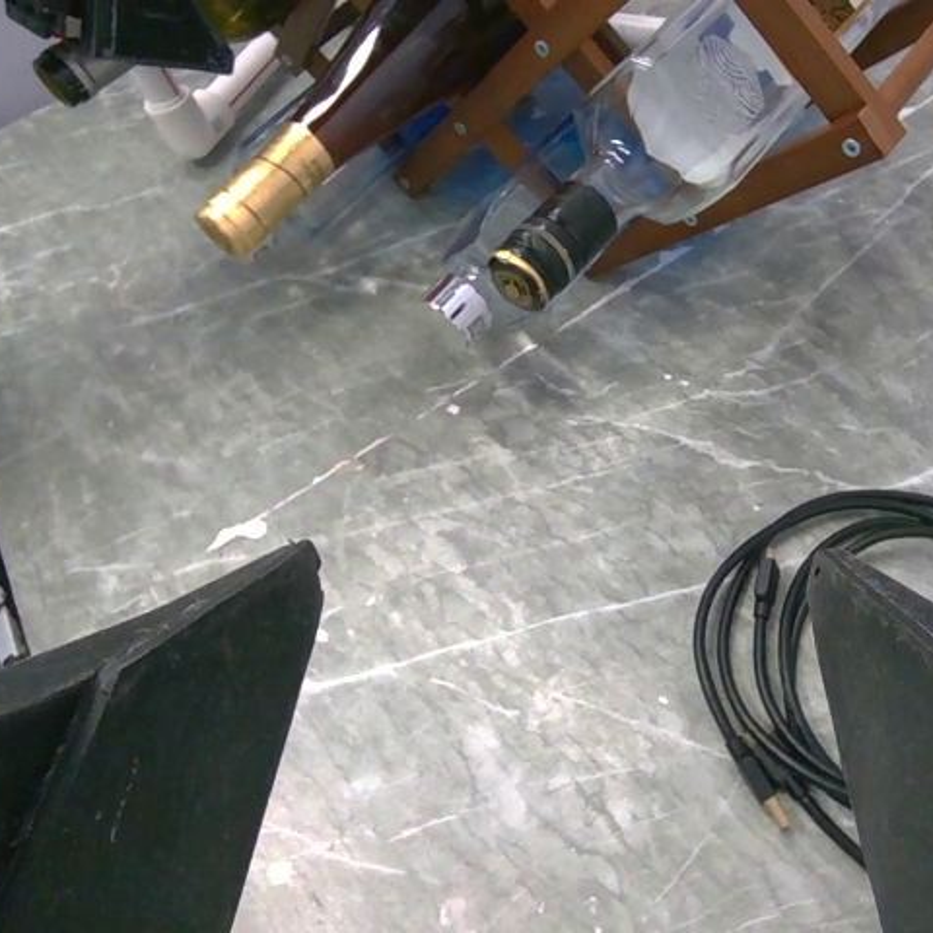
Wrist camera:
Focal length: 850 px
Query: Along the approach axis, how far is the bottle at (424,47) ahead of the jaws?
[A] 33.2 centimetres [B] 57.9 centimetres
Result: [A]
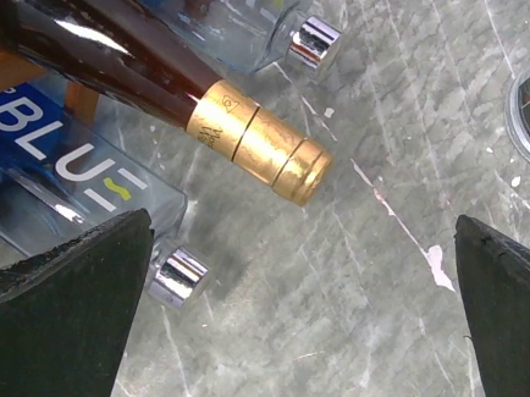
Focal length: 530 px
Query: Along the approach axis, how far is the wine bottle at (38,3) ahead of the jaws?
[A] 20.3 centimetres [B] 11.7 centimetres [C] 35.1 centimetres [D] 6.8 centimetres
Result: [B]
